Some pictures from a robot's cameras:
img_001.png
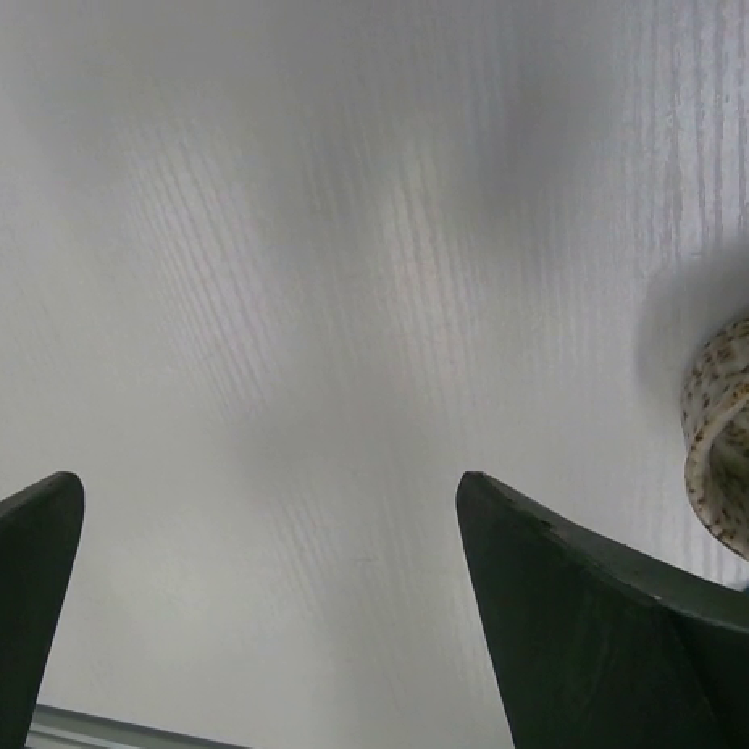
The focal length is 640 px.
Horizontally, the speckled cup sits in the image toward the right.
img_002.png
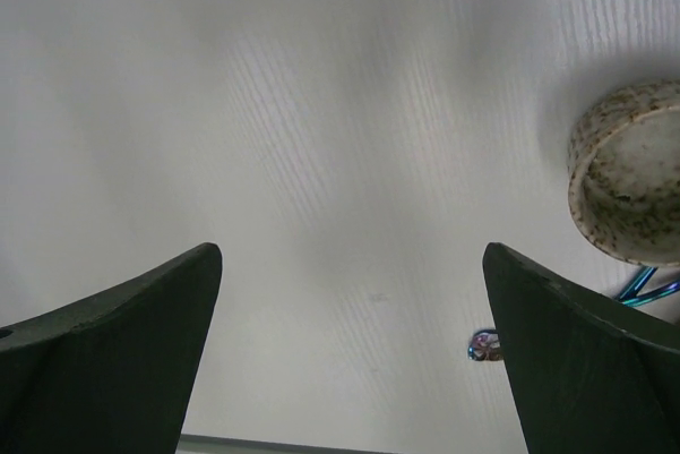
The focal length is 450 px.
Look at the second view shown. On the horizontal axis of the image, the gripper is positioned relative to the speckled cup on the left.
